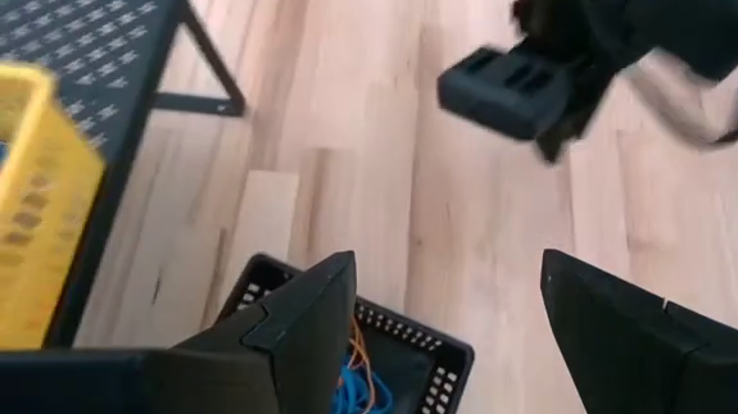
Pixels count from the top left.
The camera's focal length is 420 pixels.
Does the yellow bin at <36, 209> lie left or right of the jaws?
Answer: left
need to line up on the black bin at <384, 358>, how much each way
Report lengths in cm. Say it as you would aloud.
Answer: three centimetres left; fifteen centimetres down
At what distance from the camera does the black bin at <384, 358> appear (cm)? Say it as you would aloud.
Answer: thirty centimetres
